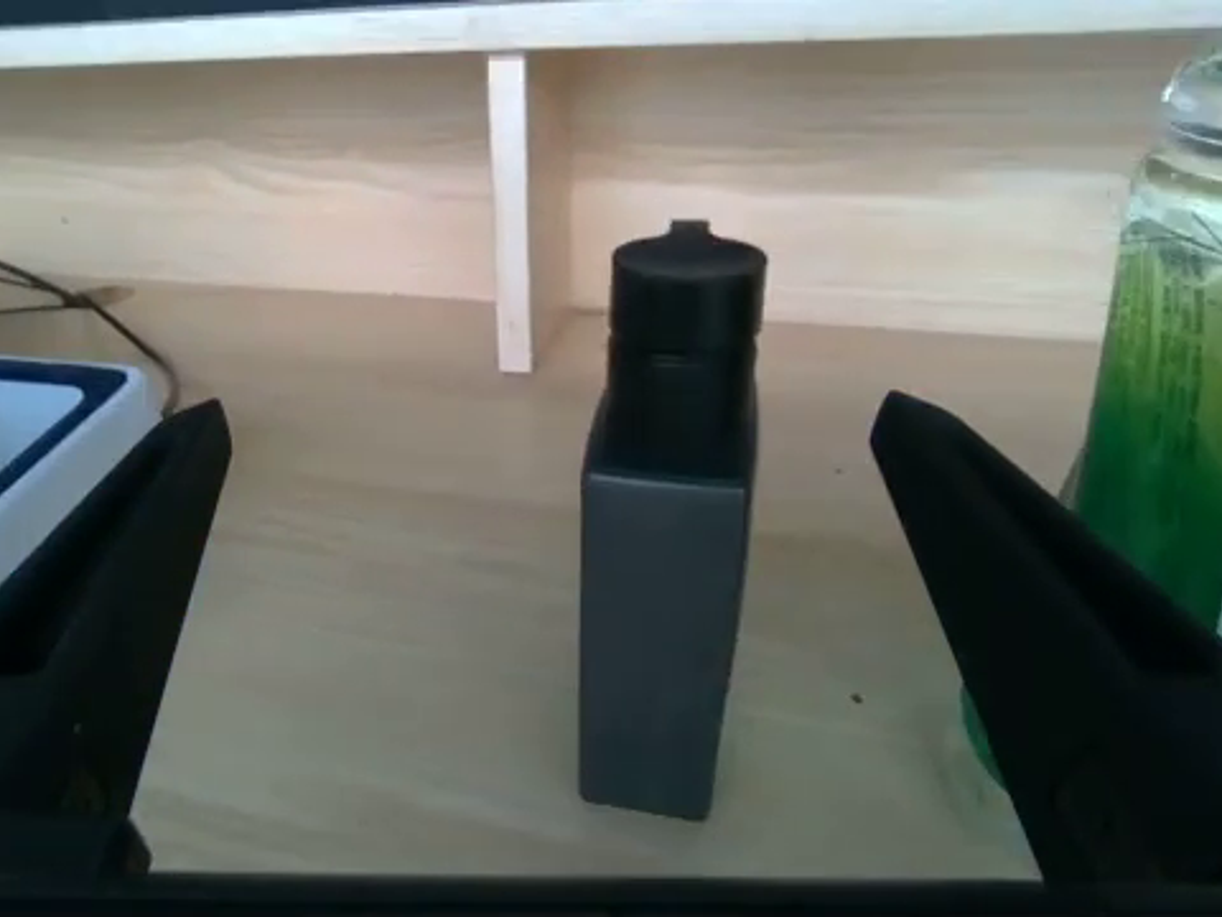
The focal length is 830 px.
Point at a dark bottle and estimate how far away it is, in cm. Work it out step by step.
Position in the image: (670, 449)
Edge pixels: (585, 511), (750, 525)
Span in the image = sqrt((750 - 585)^2 + (525 - 511)^2) = 166 px
True span: about 3.2 cm
Distance from the camera = focal length * true span / span in the image = 830 * 3.2 / 166 = 16.0 cm
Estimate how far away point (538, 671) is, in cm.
26.5
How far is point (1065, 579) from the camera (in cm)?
8.4
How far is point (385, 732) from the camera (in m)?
0.248
